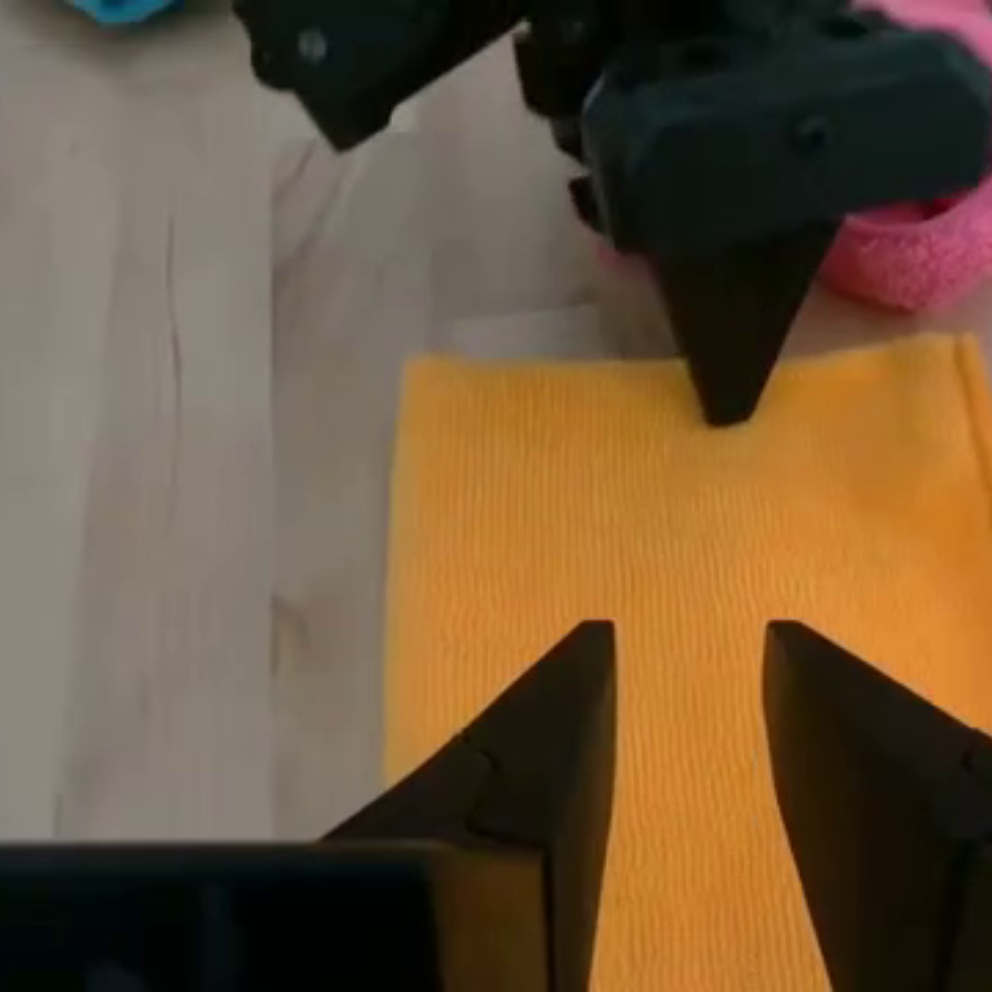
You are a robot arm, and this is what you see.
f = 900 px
**Question:** State whether the gripper appears to the left or right of the pink towel located at (x=916, y=252) in the photo.
**Answer:** Left

**Question:** With the gripper held fixed, is a leftward move what the yellow towel located at (x=830, y=519) needs to line up with it? Yes or no?
**Answer:** Yes

**Question:** Using the pink towel located at (x=916, y=252) as the anchor, which vertical direction in the image is the yellow towel located at (x=830, y=519)? Answer up or down.
**Answer:** Down

